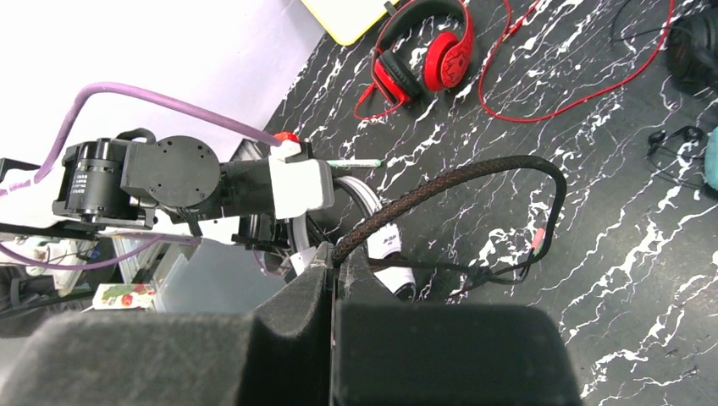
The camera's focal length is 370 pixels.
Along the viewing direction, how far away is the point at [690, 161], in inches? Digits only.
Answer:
15.8
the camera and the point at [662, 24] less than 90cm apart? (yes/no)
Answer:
Yes.
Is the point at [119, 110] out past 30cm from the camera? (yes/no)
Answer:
Yes.
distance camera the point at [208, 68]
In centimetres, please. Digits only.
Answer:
73.9
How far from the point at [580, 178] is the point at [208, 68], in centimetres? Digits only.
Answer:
69.2
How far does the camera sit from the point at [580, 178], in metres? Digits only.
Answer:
0.461
